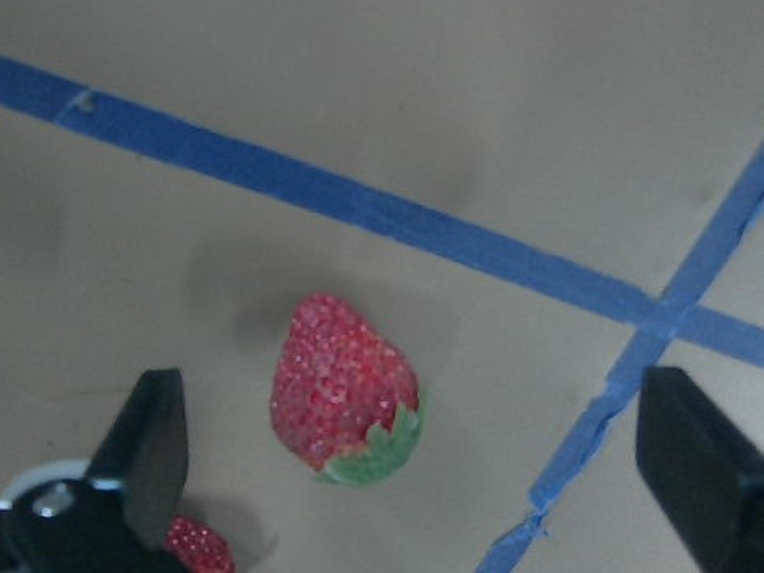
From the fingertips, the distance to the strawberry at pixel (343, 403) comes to 1.8 centimetres.
